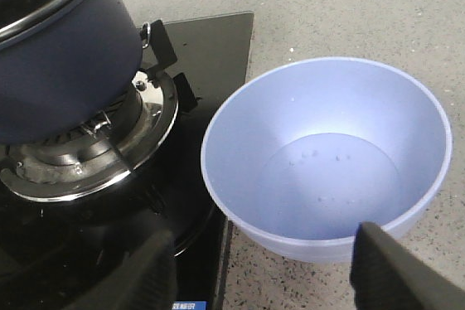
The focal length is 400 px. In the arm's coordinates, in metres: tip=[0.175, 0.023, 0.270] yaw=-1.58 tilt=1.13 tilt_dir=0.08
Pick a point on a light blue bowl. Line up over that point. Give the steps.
Light blue bowl: at (326, 145)
Going straight down, the gripper lands: below the image
Gap right in the image: about 0.025 m
Gap up in the image: about 0.163 m
Image right, in the arm's axes = (cos(yaw), sin(yaw)) = (cos(-1.58), sin(-1.58)) = (-0.009, -1.000)
Image up, in the arm's axes = (-sin(yaw), cos(yaw)) = (1.000, -0.009)
Move = gap right * image right + gap up * image up = 0.025 * (-0.009, -1.000) + 0.163 * (1.000, -0.009) = (0.163, -0.026) m
Goal = tip + move = (0.175, 0.023) + (0.163, -0.026) = (0.338, -0.003) m
Length of the move = sqrt(0.163^2 + (-0.026)^2) = 0.165 m
Lined up already (within 0.02 m)? 0.165 >= 0.02, so no
